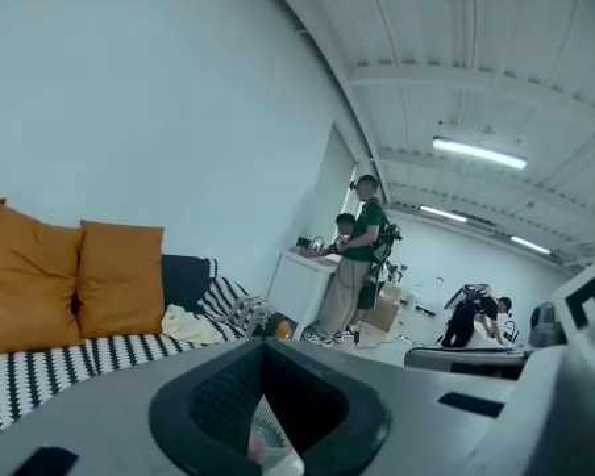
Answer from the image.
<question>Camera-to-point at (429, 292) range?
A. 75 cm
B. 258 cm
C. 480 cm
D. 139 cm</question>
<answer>C. 480 cm</answer>
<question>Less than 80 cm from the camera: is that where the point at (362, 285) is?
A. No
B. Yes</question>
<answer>A. No</answer>
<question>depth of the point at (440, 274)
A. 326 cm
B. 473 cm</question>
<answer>B. 473 cm</answer>
